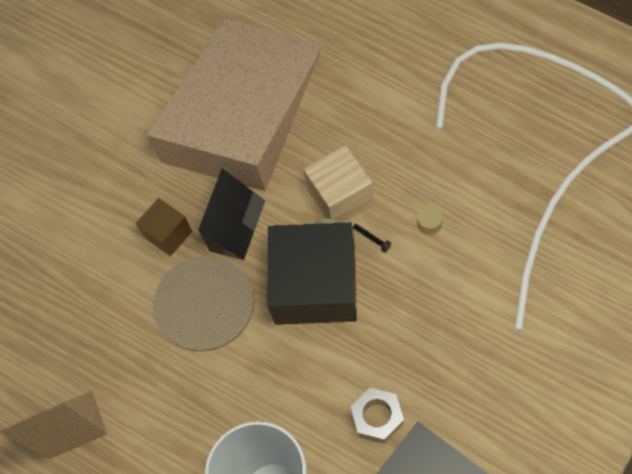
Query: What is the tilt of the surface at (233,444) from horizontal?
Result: 86°
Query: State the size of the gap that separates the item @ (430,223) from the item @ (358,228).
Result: 29 millimeters
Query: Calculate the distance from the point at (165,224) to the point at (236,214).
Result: 62 millimeters
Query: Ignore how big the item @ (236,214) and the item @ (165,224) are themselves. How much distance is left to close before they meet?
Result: 21 millimeters
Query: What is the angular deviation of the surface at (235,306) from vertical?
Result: 90°
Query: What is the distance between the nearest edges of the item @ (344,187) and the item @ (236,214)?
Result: 40 millimeters
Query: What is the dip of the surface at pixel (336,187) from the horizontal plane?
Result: 0°
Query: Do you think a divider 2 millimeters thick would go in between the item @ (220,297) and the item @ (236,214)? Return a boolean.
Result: true
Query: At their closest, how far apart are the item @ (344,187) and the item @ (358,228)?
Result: 9 millimeters
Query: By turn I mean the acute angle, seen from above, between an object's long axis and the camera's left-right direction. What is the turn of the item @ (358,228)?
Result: 37°
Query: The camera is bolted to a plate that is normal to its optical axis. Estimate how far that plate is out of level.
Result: 25°
